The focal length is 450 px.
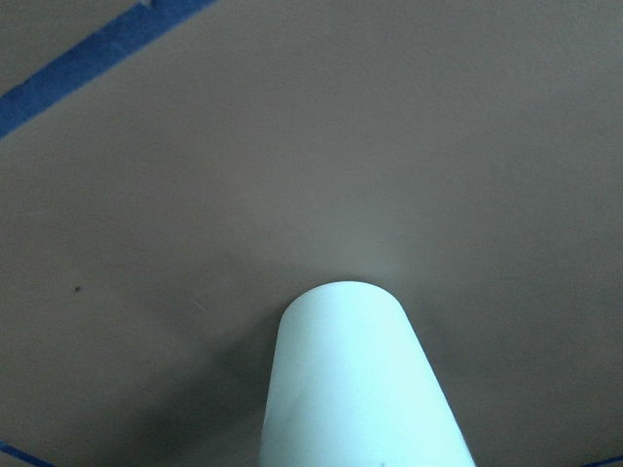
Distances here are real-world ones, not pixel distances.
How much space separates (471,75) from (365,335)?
0.093 meters

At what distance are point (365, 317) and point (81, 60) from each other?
0.125m

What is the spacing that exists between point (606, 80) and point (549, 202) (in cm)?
4.8

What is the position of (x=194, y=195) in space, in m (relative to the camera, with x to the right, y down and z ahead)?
(-0.042, -0.015, 0.163)

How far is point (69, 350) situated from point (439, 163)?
0.609 feet

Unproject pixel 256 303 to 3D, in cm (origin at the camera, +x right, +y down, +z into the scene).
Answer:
(-2.4, 3.0, 20.0)

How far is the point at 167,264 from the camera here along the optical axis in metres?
0.182

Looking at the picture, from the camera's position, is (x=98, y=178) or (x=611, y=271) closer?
(x=98, y=178)

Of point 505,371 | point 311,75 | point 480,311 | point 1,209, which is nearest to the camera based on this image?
point 311,75

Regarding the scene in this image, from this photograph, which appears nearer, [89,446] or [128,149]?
[128,149]

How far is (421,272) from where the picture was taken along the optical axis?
0.195 meters

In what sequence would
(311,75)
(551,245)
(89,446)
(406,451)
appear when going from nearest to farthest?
1. (406,451)
2. (311,75)
3. (551,245)
4. (89,446)

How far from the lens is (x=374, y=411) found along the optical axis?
0.422 ft

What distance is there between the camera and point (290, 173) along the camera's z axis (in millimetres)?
160

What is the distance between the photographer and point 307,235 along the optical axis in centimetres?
17.8

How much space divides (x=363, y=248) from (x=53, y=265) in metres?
0.124

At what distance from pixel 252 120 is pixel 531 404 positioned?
240mm

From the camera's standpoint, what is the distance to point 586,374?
10.01 inches

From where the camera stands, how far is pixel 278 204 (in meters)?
0.168

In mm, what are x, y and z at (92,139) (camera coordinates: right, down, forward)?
(-71, -31, 147)

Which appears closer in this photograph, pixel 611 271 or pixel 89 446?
pixel 611 271

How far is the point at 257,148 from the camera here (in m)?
0.153

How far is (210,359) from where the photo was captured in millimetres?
224
